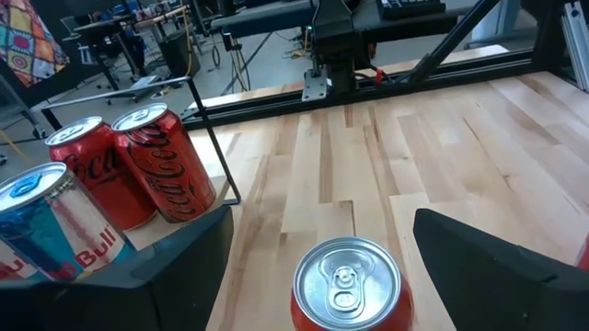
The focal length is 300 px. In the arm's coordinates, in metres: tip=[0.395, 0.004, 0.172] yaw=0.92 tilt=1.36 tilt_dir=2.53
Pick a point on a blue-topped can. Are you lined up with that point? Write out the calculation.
Blue-topped can: pixel (58, 231)
Spot straight below the gripper: (344, 308)
Error right in the image ≈ -0.169 m
Error up in the image ≈ 0.054 m
Image right, in the arm's axes = (cos(yaw), sin(yaw)) = (cos(0.92), sin(0.92)) = (0.606, 0.796)
Image up, in the arm's axes = (-sin(yaw), cos(yaw)) = (-0.796, 0.606)
Move = error right × image right + error up × image up = -0.169 × (0.606, 0.796) + 0.054 × (-0.796, 0.606) = (-0.145, -0.102) m
Goal = tip + move = (0.395, 0.004) + (-0.145, -0.102) = (0.250, -0.098) m
Distance to move = √((-0.145)² + (-0.102)²) = 0.177 m
Lined up (within 0.02 m)? 0.177 ≥ 0.02, so no
